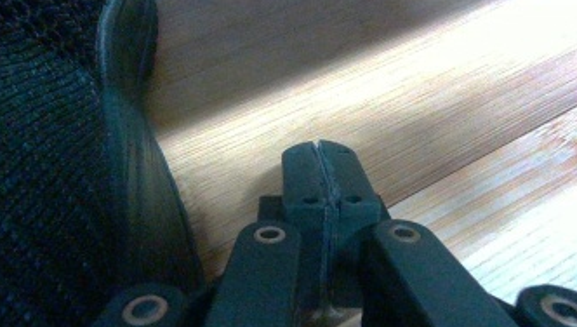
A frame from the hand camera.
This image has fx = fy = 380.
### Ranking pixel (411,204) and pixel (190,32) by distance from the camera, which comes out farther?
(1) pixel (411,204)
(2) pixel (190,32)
2

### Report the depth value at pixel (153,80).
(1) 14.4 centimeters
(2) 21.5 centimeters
1

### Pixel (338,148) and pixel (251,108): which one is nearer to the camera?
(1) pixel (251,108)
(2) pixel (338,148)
2

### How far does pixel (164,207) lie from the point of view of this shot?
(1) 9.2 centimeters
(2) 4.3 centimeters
1

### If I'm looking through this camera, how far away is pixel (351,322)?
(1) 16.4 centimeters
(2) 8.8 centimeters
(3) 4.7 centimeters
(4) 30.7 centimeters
2

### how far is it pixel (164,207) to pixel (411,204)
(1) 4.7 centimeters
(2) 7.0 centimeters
2

